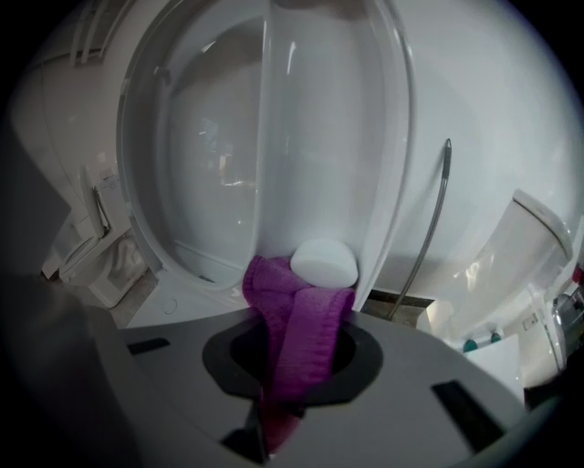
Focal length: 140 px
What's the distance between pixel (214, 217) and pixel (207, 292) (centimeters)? roughly 14.2 cm
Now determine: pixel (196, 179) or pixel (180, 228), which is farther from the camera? pixel (180, 228)
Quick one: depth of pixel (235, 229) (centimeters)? roughly 18.3 cm
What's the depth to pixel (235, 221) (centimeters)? roughly 17.7 cm
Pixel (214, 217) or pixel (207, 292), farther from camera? pixel (207, 292)
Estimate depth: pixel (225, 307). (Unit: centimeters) roughly 20.4 cm
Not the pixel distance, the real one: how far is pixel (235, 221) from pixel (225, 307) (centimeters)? roughly 14.9 cm
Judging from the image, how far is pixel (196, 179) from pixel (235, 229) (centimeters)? roughly 9.5 cm
